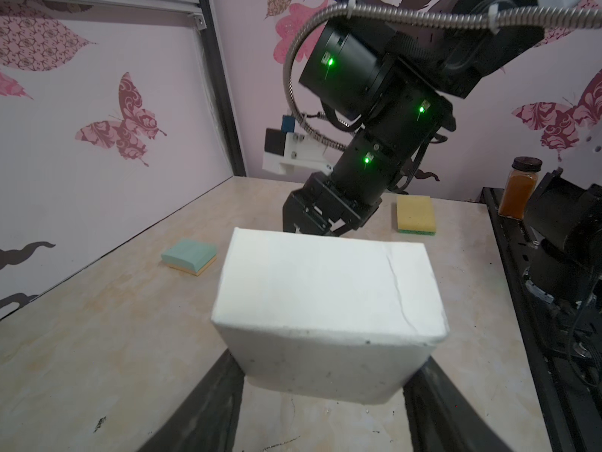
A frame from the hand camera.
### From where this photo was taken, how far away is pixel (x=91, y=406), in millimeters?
~301 millimeters

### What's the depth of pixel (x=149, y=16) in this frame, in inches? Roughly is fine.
~23 inches

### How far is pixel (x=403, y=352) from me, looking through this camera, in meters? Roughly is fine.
~0.07 meters

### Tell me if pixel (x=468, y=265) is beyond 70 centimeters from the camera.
no

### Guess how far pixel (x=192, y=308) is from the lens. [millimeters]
~399 millimeters

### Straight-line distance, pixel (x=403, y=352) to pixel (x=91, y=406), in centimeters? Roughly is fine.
~38 centimeters

